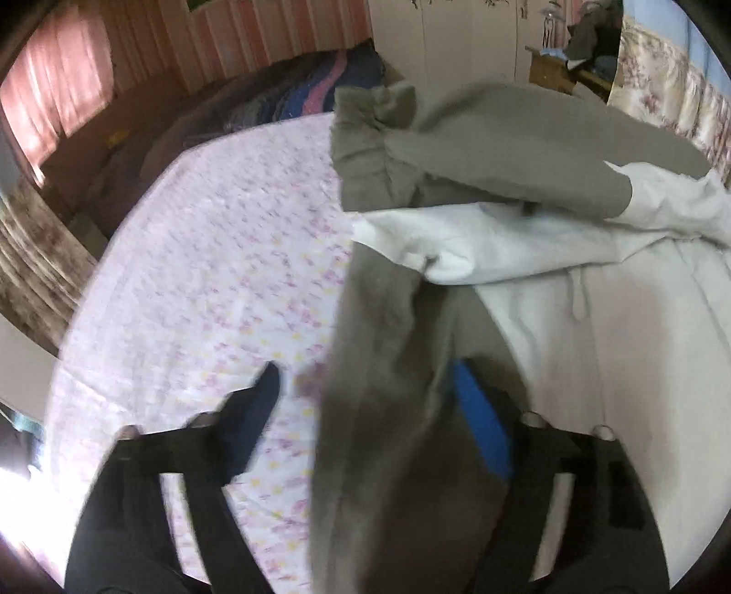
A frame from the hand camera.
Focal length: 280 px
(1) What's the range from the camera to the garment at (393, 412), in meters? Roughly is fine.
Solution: 0.11m, roughly.
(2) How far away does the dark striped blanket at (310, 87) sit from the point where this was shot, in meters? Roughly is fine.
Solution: The camera is 1.05m from the dark striped blanket at (310, 87).
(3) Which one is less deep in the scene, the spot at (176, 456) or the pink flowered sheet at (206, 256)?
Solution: The spot at (176, 456), I think.
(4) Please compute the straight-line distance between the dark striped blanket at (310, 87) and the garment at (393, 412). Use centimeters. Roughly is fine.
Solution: 142cm
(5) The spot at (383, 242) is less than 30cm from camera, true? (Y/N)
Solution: Y.
